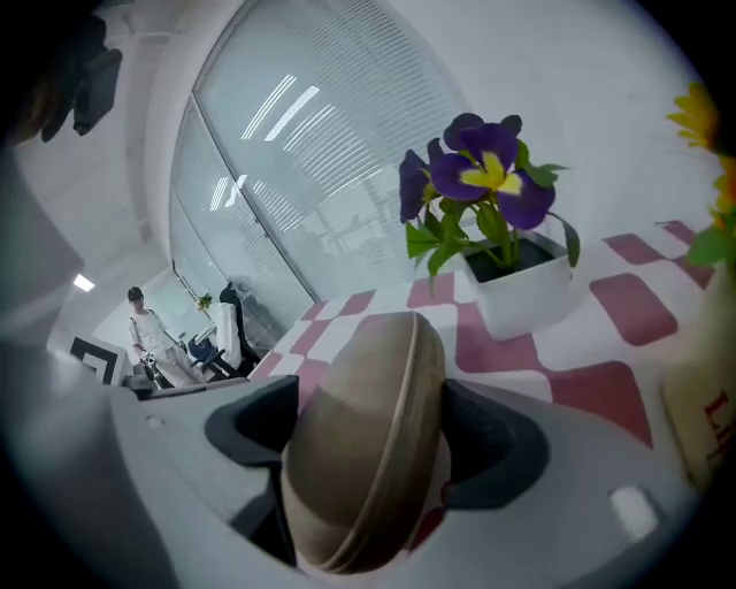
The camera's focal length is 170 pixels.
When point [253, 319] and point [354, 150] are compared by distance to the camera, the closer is point [354, 150].
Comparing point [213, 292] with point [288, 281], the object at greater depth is point [213, 292].
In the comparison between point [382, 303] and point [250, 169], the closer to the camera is point [382, 303].
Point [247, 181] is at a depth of 0.75 m.
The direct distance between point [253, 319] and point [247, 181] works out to 1.58 m.
